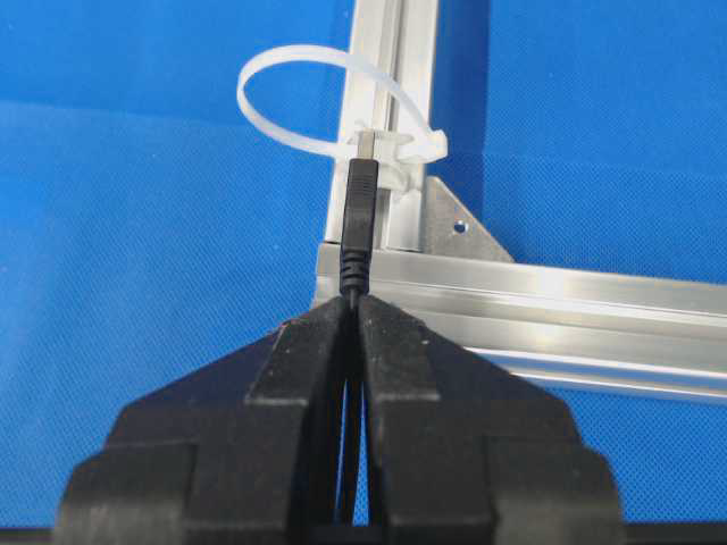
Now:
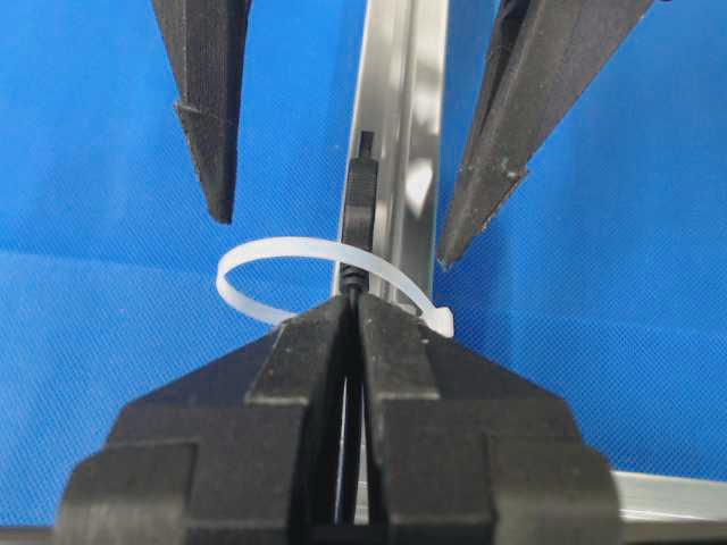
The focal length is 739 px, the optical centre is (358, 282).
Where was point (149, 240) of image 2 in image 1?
[176, 96]
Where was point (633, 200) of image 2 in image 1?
[618, 60]
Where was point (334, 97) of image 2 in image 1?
out of view
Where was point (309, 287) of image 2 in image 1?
[321, 136]
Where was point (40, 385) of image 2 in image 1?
[85, 218]
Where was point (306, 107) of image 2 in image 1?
out of view
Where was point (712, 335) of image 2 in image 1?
[686, 176]
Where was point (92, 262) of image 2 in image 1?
[126, 116]
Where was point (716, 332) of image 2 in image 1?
[690, 173]
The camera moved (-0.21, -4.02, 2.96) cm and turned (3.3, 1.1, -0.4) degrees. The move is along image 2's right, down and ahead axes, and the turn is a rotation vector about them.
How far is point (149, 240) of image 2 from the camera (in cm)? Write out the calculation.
In image 1: (176, 96)
Lens distortion: small
Corrected for the turn = (176, 96) rotated by (-3.3, -1.1, 0.4) degrees = (164, 139)
Parallax in y = 139 - 240 = -101 px
Pixels from centre = 139 - 282 = -143 px
Depth = (focal length · move down - pixels from centre · move ahead) / parallax = (739 · (-4.02) - (-143) · 2.96) / (-101) = (-2970.78 - (-423.28)) / (-101) = -2547.5 / (-101) = 25.2 cm
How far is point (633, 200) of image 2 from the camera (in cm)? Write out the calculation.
In image 1: (618, 60)
Lens distortion: small
Corrected for the turn = (618, 60) rotated by (-3.3, -1.1, 0.4) degrees = (600, 109)
Parallax in y = 109 - 200 = -91 px
Pixels from centre = 109 - 282 = -173 px
Depth = (focal length · move down - pixels from centre · move ahead) / parallax = (739 · (-4.02) - (-173) · 2.96) / (-91) = (-2970.78 - (-512.08)) / (-91) = -2458.7 / (-91) = 27.0 cm
